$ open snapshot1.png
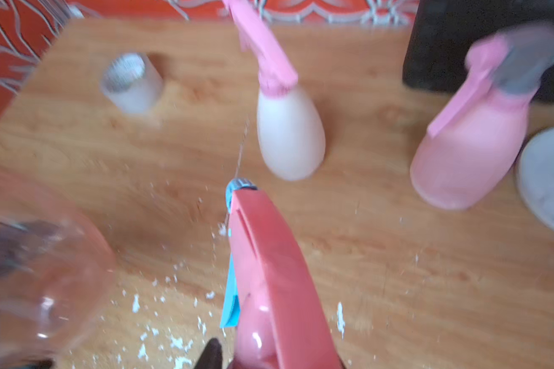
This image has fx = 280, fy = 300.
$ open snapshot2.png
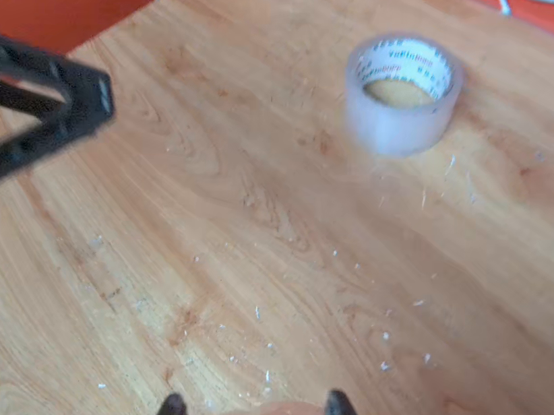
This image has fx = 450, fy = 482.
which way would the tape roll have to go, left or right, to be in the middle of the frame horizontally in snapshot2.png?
left
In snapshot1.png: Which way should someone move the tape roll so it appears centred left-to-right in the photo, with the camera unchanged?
right
